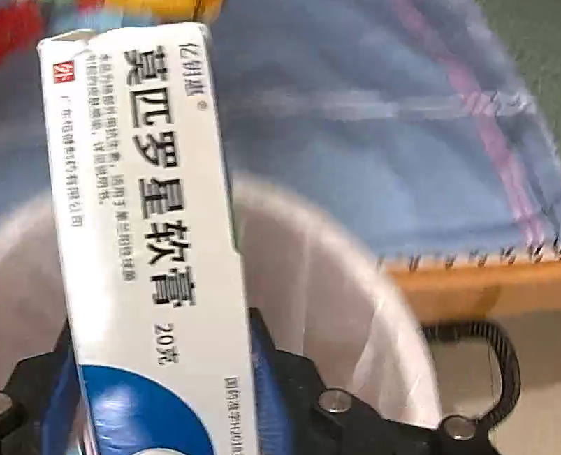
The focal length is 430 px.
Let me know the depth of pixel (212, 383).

about 8.7 centimeters

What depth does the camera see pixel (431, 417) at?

about 16.3 centimeters

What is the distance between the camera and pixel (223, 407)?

about 8.8 centimeters

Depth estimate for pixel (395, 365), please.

about 17.9 centimeters

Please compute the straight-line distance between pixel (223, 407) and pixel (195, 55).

about 7.5 centimeters

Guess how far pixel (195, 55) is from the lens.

about 8.3 centimeters

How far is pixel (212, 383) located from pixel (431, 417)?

about 12.1 centimeters

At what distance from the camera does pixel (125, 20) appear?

about 37.0 centimeters

